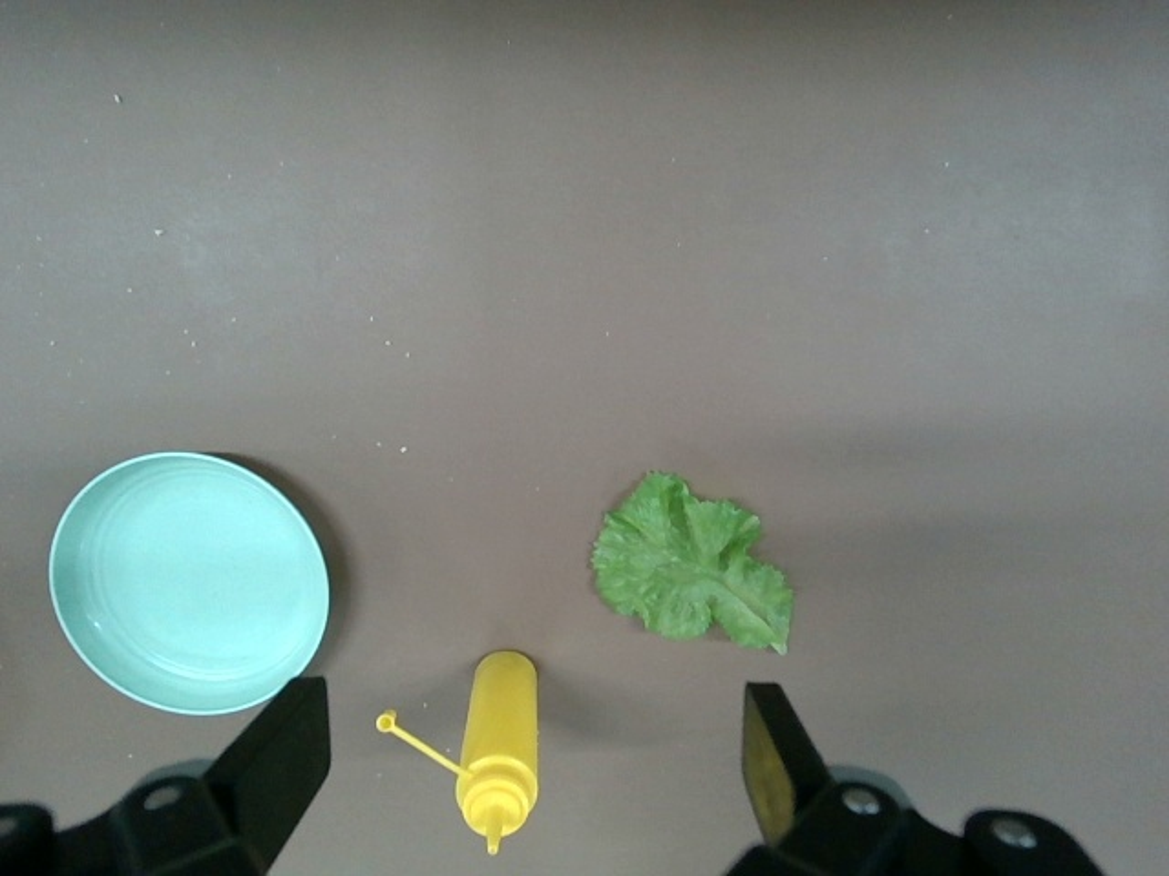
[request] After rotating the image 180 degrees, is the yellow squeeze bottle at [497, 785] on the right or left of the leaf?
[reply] Right.
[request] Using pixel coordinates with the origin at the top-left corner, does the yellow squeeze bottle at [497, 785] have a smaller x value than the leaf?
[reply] Yes.
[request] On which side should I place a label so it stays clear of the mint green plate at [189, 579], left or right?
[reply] Right.
